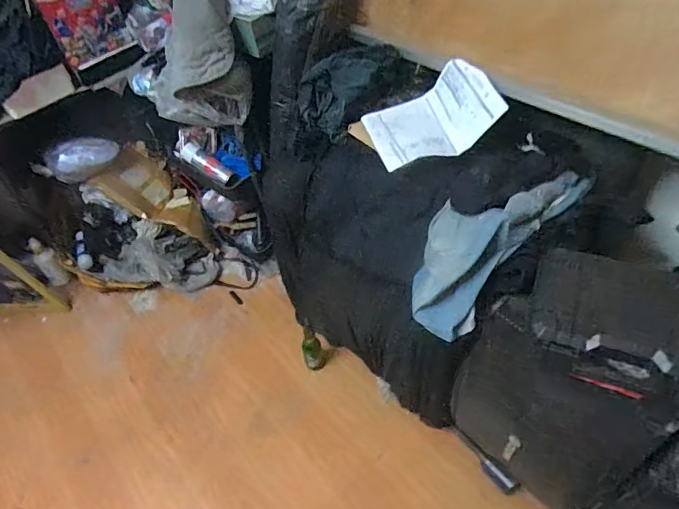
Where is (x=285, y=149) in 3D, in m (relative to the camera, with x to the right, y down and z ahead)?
(-0.163, -0.307, 1.370)

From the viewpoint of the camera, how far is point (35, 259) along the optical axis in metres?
1.705

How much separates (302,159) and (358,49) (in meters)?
0.321

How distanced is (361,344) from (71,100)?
1181 millimetres

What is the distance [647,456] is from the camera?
82.0 cm

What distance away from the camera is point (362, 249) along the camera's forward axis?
129.7cm

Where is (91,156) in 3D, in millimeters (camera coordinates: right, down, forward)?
(-883, -344, 1612)

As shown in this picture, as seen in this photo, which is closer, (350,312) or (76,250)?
(350,312)

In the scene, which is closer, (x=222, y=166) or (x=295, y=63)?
(x=295, y=63)

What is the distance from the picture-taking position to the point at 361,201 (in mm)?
1263

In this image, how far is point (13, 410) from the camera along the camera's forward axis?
142.5cm

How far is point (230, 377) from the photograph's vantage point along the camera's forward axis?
1.487 meters

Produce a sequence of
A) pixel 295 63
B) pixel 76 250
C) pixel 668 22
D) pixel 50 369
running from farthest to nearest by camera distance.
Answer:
pixel 76 250 → pixel 50 369 → pixel 295 63 → pixel 668 22

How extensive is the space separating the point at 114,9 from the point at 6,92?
0.383 m

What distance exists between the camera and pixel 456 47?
3.779ft

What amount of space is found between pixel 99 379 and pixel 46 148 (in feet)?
2.619

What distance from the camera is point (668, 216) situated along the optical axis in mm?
1232

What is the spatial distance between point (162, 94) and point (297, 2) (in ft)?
1.677

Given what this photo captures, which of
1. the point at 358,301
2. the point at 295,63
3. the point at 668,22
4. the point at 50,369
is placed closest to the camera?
the point at 668,22

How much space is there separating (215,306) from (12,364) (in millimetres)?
727

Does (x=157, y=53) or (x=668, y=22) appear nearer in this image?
(x=668, y=22)

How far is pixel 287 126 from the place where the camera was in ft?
4.378

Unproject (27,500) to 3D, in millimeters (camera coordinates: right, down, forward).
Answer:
(-888, 698, 1228)
